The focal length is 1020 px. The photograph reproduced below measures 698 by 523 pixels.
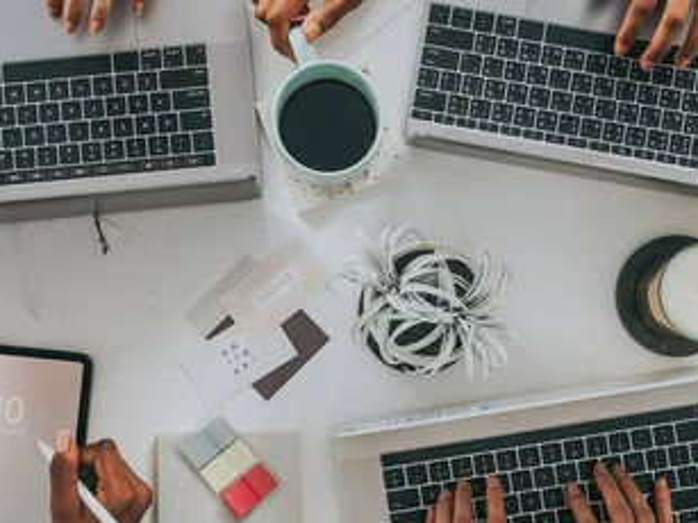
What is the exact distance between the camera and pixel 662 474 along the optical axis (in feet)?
3.44

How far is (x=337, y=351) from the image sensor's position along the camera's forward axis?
1.06m

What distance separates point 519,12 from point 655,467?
477 mm

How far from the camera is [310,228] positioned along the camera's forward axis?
1069mm

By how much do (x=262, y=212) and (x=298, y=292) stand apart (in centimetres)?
9

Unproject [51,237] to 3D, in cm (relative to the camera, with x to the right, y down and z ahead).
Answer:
(-31, -3, 106)

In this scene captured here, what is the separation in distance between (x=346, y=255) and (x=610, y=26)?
1.13 ft

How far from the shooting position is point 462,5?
1.02 m

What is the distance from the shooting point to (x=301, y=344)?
1058 mm

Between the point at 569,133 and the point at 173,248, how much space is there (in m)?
0.42

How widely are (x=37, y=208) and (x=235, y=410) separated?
11.4 inches

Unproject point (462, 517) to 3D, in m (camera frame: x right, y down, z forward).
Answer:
(0.11, 0.25, 1.01)

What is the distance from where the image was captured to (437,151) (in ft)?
3.56

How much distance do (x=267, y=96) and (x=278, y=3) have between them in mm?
121

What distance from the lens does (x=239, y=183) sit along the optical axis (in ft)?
3.18

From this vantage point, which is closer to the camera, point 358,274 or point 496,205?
point 358,274

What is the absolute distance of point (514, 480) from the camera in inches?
40.8

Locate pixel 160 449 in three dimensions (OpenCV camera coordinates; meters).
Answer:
(-0.20, 0.19, 1.03)

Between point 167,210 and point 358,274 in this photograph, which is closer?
point 358,274

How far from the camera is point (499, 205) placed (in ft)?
3.56
